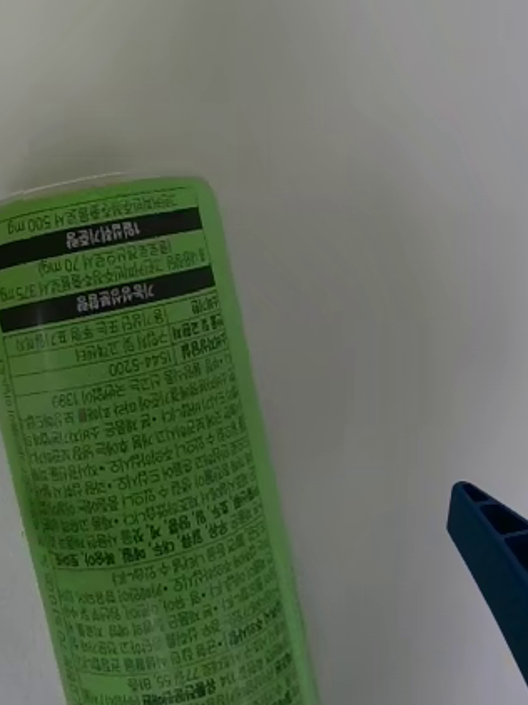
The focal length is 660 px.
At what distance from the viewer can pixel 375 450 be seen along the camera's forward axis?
0.209m

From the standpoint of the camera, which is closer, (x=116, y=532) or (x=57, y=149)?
(x=116, y=532)

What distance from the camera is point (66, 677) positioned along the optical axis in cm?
15.2

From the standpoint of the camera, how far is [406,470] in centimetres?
21.1

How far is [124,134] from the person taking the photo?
19.0cm

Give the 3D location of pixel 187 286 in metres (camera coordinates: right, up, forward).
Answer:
(-0.016, 0.014, 0.138)

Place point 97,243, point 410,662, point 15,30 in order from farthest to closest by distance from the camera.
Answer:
point 410,662
point 15,30
point 97,243

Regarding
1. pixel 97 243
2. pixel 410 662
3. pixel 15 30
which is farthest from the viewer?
pixel 410 662

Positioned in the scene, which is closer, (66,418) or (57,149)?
(66,418)

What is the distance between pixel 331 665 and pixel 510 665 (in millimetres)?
58

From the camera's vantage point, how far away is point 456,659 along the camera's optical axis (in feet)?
0.721

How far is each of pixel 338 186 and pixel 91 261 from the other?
0.097 m

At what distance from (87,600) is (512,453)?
14.0 cm

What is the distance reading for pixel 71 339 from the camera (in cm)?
13.0

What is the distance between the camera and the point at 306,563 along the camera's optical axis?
21.0cm

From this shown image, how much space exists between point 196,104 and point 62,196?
79mm

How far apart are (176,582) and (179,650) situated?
15 millimetres

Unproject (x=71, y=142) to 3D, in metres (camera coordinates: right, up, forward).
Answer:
(-0.057, 0.062, 0.188)

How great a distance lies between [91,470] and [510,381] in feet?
0.454

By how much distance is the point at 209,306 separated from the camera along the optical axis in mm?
143

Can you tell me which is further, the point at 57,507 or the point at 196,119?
the point at 196,119

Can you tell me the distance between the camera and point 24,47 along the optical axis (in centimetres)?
18.3

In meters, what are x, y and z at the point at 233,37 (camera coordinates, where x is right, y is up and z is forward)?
(-0.009, 0.094, 0.191)
